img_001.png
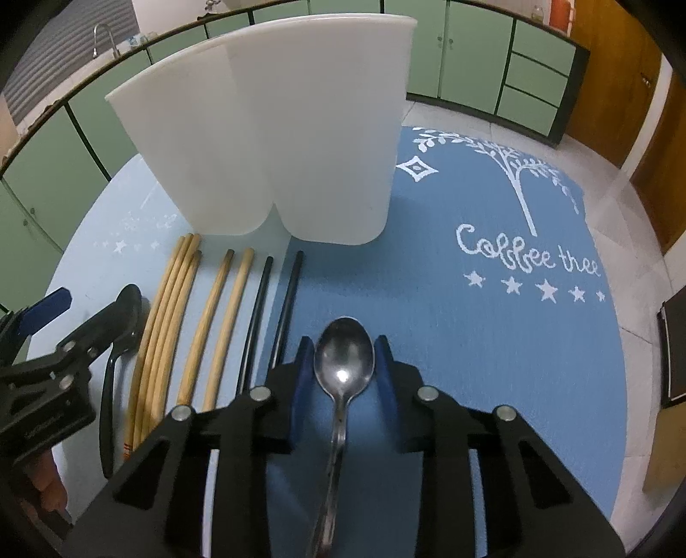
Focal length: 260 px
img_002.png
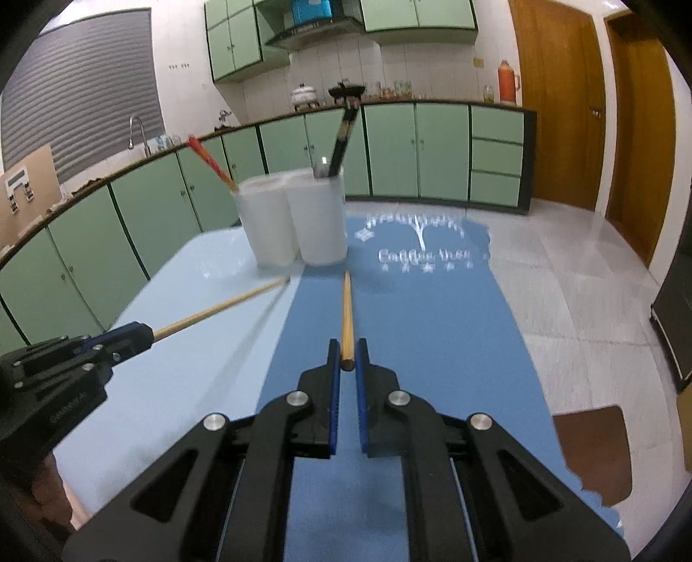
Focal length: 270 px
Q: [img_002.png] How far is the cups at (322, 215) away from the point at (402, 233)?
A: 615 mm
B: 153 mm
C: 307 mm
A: B
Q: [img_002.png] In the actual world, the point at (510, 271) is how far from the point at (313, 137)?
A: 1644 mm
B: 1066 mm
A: A
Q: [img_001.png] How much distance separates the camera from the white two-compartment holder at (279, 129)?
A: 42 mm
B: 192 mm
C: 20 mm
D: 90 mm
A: D
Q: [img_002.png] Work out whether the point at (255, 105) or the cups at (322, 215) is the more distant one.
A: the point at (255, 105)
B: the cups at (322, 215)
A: A
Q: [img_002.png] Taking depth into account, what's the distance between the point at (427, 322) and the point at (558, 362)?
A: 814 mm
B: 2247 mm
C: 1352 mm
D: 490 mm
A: A
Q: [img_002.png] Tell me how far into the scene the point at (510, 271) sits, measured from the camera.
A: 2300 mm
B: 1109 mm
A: B
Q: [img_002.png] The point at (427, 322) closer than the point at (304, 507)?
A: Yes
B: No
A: B
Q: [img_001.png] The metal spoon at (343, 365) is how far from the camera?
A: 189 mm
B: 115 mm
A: B
